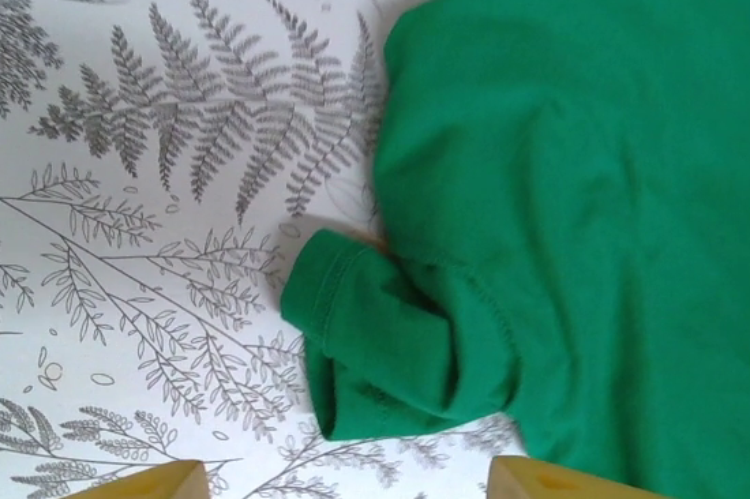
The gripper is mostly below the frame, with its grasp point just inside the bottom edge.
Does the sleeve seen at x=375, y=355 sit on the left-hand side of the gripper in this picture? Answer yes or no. No.
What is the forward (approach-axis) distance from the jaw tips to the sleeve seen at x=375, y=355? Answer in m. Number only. 0.092
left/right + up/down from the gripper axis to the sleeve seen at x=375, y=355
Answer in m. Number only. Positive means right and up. (0.011, -0.033)
